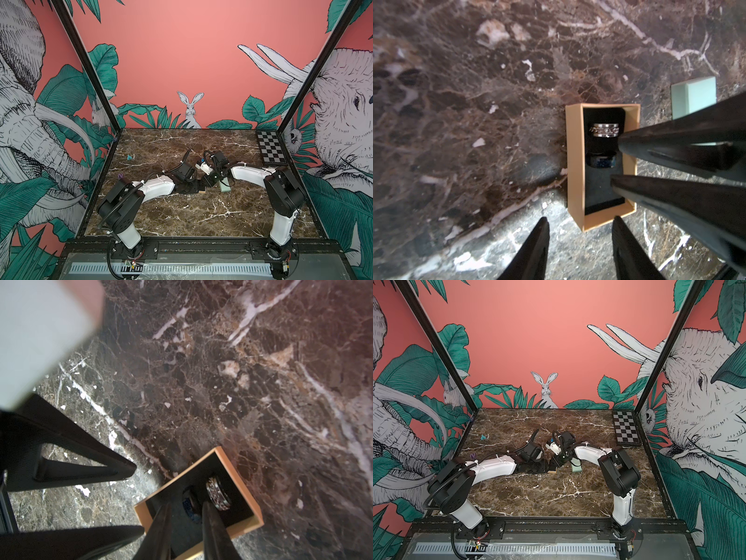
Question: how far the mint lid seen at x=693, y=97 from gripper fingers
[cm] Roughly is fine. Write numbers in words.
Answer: fifteen centimetres

